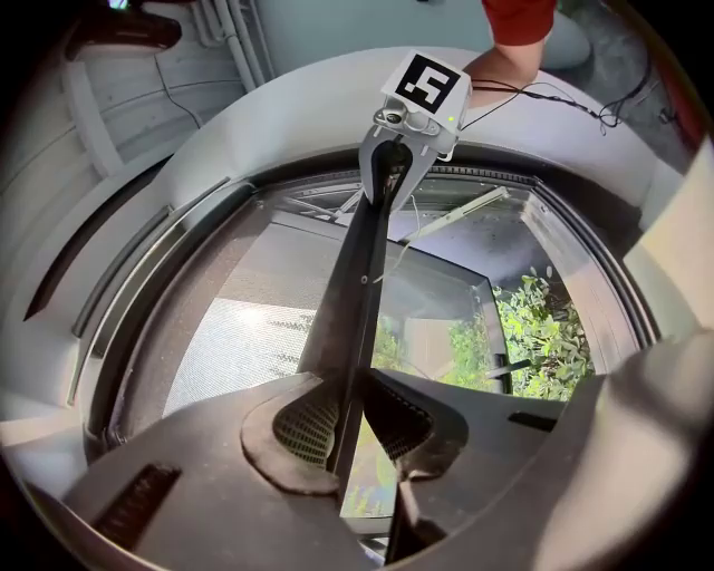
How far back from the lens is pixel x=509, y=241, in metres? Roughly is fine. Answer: 0.46
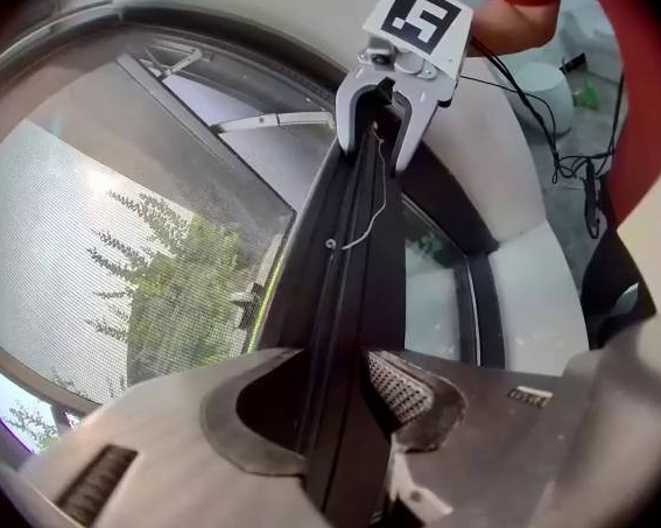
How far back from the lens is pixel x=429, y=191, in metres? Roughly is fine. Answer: 0.44
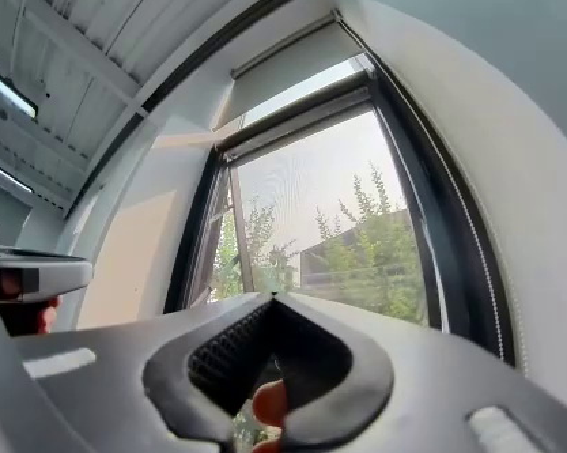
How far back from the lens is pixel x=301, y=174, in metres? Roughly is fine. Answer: 0.77
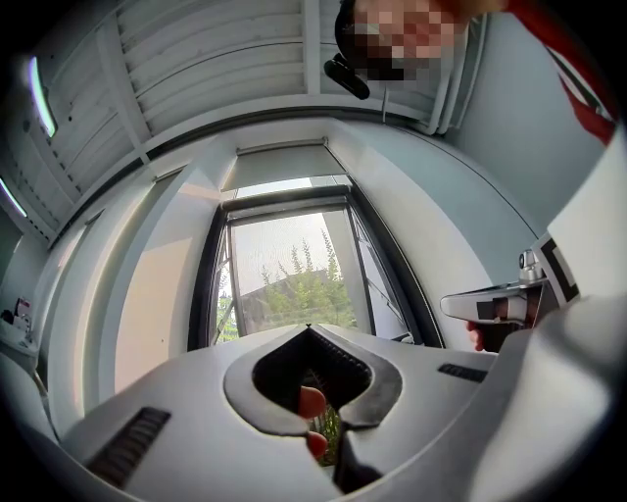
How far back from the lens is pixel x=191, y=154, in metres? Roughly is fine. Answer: 0.90
